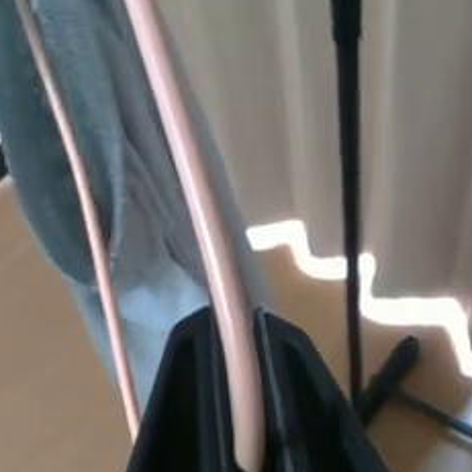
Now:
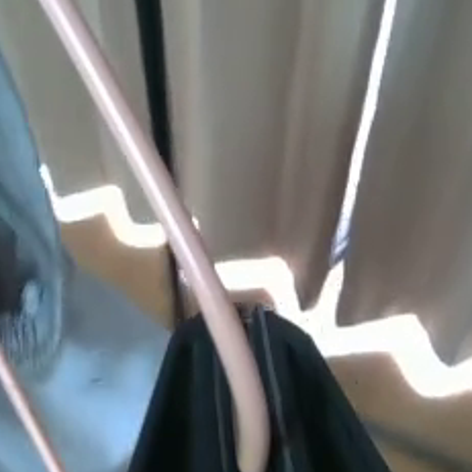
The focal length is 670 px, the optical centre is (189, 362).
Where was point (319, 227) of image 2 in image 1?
out of view
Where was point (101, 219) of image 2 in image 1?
[284, 249]
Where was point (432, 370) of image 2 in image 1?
out of view
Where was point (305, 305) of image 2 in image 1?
out of view
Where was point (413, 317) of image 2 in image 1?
out of view
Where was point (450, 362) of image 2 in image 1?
out of view
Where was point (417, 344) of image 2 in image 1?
out of view
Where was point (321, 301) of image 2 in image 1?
out of view
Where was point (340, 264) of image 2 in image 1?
out of view
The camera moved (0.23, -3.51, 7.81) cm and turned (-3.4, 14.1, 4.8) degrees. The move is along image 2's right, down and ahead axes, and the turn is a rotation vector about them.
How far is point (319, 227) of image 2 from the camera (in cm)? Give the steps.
In image 1: out of view, so can't triangulate
Depth by eye ≈ 104.9 cm
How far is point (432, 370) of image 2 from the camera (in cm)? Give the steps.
In image 1: out of view, so can't triangulate
Depth by eye ≈ 114.5 cm
